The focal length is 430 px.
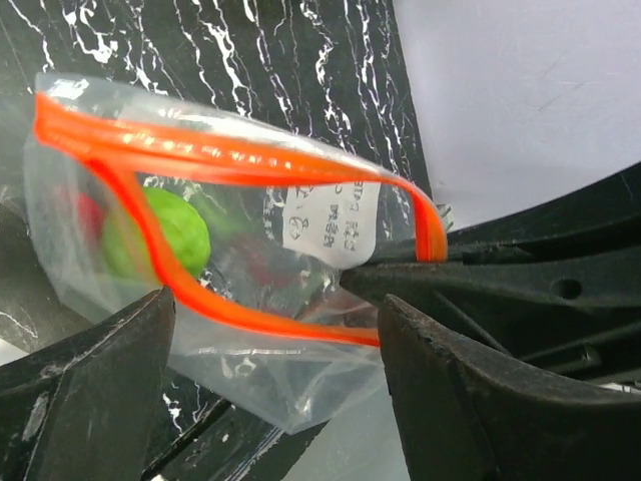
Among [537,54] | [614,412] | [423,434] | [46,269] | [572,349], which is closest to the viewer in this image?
[614,412]

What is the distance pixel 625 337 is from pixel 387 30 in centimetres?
62.0

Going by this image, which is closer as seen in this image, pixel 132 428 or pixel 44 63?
pixel 132 428

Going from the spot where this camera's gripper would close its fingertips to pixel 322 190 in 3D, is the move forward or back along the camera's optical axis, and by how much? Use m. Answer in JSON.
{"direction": "forward", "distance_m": 0.024}

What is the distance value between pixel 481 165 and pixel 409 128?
0.145 metres

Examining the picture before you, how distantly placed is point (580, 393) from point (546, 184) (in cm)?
74.2

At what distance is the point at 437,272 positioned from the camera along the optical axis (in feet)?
0.561

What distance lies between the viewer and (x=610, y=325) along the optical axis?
0.166 m

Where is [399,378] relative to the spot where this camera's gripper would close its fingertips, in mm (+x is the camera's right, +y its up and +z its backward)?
(38, -17, 29)

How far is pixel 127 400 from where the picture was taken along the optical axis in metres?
0.100

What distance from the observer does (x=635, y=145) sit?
644 millimetres

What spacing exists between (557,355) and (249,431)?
33.5 cm

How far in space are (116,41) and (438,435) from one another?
355 millimetres

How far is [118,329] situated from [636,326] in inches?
6.72

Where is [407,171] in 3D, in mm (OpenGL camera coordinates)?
(139, 111, -722)

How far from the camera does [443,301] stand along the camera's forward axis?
177mm

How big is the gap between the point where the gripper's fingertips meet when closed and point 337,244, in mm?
42

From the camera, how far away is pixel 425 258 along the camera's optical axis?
17.5 centimetres

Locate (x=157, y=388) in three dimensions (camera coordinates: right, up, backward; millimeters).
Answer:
(-49, -45, -126)

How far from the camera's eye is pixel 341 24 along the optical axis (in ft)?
1.892

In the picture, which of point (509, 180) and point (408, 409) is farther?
point (509, 180)

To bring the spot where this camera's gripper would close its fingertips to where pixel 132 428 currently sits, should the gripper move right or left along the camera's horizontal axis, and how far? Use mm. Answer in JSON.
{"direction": "left", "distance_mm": 31}

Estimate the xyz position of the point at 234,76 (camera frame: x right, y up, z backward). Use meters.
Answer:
(-0.085, 0.162, -0.422)

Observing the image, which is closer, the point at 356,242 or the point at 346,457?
the point at 356,242

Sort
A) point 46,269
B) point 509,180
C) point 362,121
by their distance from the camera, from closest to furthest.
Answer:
point 46,269
point 362,121
point 509,180

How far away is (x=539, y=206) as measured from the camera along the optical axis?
182 mm

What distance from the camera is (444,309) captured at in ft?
0.587
